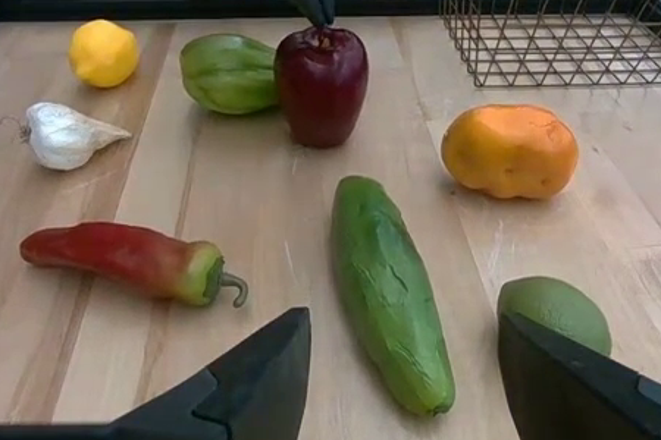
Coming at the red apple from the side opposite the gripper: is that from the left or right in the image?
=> Left.
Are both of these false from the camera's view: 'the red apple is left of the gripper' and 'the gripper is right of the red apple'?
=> No.
